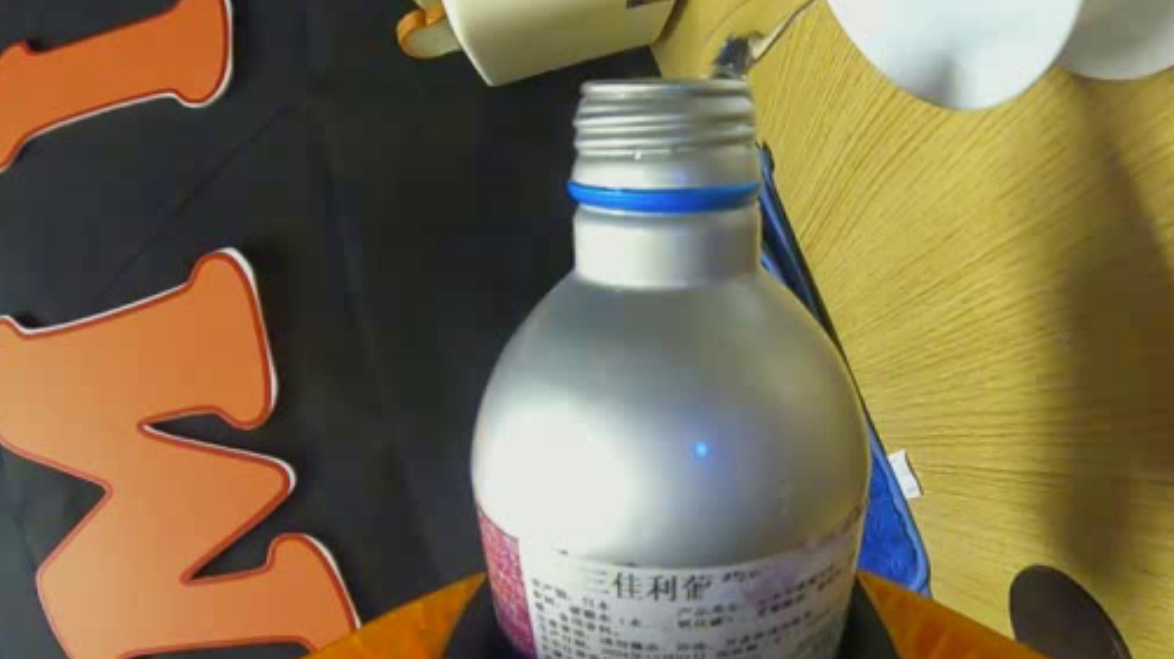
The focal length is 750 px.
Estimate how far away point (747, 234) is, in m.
0.101
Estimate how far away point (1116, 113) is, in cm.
15.1
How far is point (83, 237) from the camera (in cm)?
49.9
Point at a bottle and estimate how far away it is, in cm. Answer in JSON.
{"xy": [667, 421], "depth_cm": 9.1}
